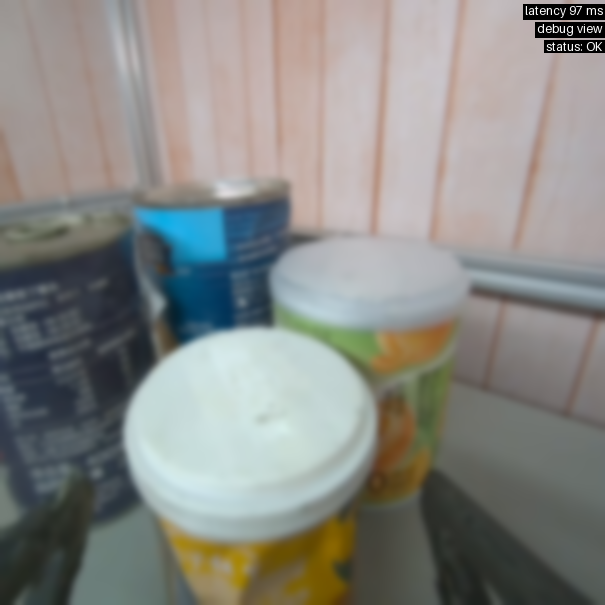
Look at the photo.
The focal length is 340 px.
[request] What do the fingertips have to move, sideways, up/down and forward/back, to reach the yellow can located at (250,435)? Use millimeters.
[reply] Left: 0mm / up: 27mm / back: 7mm.
